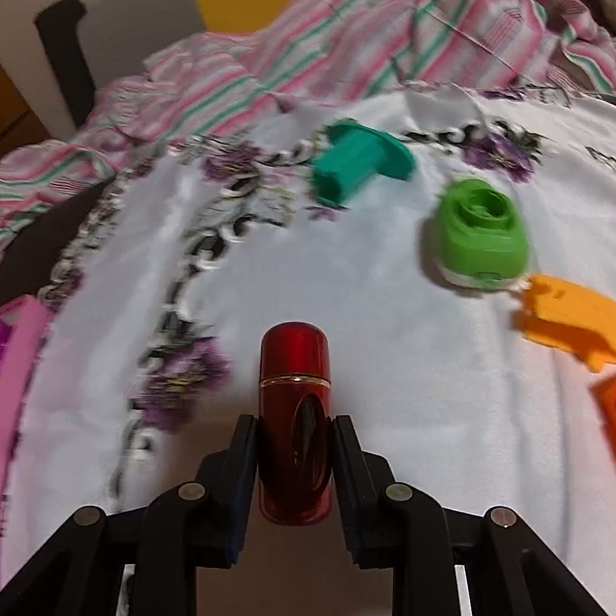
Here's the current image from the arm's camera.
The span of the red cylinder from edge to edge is two centimetres.
